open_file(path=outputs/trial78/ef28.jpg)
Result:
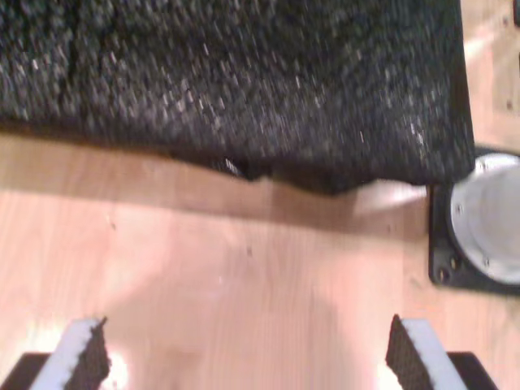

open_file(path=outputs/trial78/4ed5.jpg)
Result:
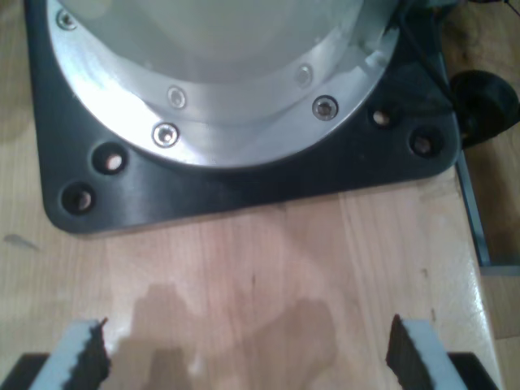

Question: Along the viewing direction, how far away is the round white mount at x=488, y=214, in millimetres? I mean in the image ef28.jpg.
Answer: 436

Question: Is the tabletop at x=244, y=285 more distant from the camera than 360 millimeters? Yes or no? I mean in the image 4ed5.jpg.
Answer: No

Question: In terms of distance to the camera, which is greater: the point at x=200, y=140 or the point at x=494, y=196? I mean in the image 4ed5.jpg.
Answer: point at x=494, y=196

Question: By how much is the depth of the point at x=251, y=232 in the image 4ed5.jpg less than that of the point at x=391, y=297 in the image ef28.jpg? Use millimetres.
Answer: 263

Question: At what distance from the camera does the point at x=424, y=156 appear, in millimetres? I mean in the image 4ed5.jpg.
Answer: 174

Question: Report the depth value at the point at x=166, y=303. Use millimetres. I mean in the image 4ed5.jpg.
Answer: 172

